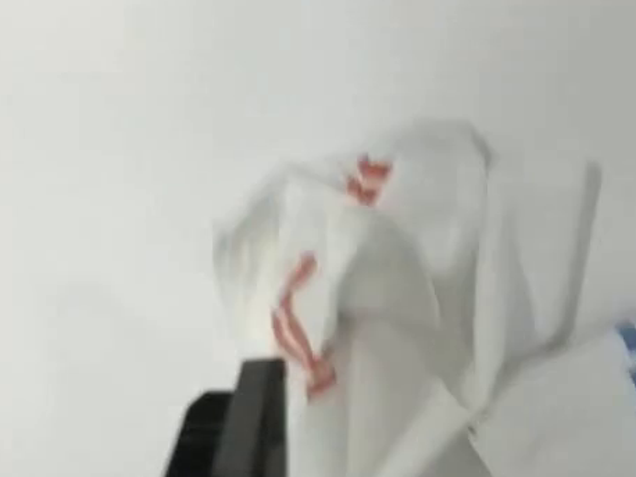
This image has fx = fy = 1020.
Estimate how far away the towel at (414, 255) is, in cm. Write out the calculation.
Physical size ~ 16.8 cm
Endpoints: (376, 142), (471, 419)
Size in the image = sqrt((471 - 376)**2 + (419 - 142)**2) = 293 px
Depth = focal length * physical size / size in the image = 1020 * 16.8 / 293 = 58.5 cm
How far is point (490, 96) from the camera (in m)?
0.579
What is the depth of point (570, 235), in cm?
57.7
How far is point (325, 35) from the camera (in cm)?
58.8
